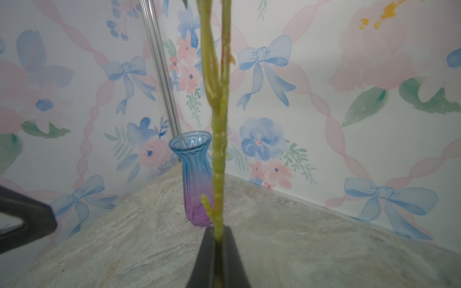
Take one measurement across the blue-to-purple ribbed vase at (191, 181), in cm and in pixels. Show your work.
Actual size ≈ 22.8 cm
Edge pixels: (190, 131), (192, 223)
Size in pixels = √((192 − 190)² + (223 − 131)²) = 92 px
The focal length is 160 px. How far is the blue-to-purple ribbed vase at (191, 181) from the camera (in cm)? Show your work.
Depth = focal length × actual size / size in pixels = 160 × 22.8 / 92 = 39.7 cm
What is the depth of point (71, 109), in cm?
45.1
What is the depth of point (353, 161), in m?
0.376
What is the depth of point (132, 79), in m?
0.572
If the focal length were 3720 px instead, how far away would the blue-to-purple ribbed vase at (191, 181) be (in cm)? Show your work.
Depth = focal length × actual size / size in pixels = 3720 × 22.8 / 92 = 921.9 cm
